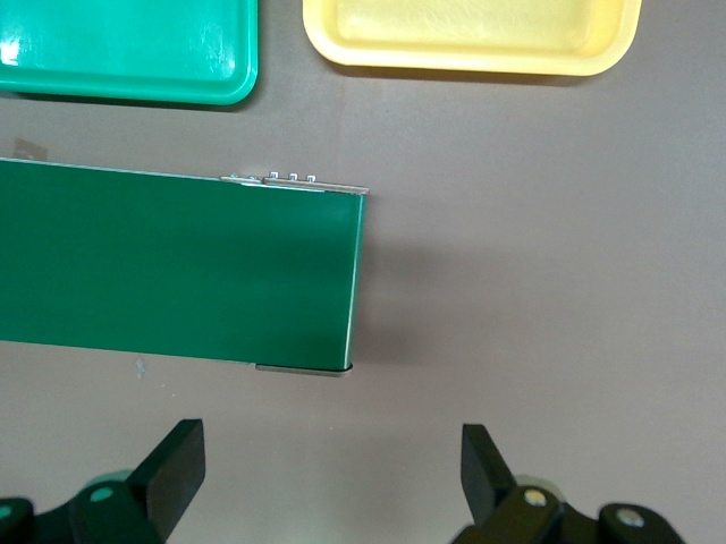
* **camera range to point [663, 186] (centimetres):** 40.2
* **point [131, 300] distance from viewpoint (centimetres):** 35.6
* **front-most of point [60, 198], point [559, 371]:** point [60, 198]
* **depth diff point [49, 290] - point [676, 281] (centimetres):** -7.3
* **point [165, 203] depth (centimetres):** 33.7
